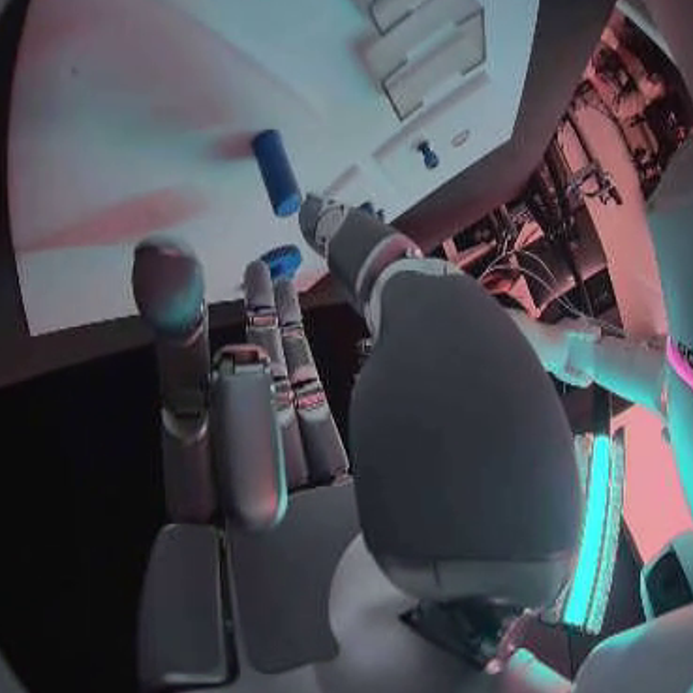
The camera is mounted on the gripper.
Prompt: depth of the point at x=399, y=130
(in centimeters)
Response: Its depth is about 17.5 centimeters.

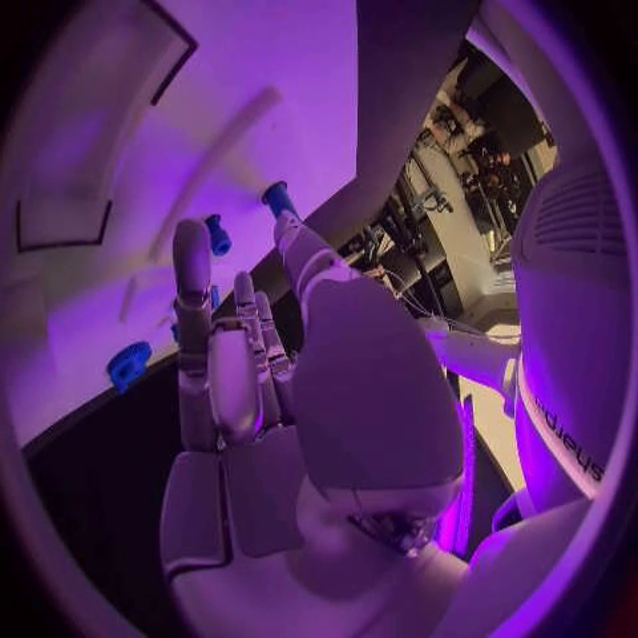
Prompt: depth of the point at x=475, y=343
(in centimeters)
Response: Its depth is about 33.8 centimeters.

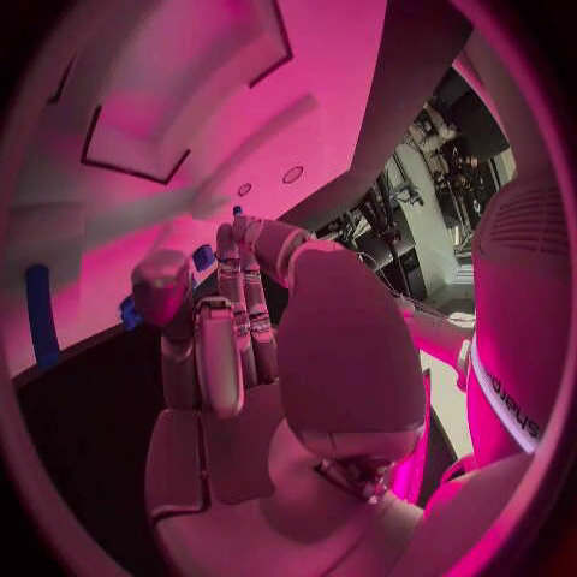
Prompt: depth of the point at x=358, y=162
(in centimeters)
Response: Its depth is about 20.9 centimeters.

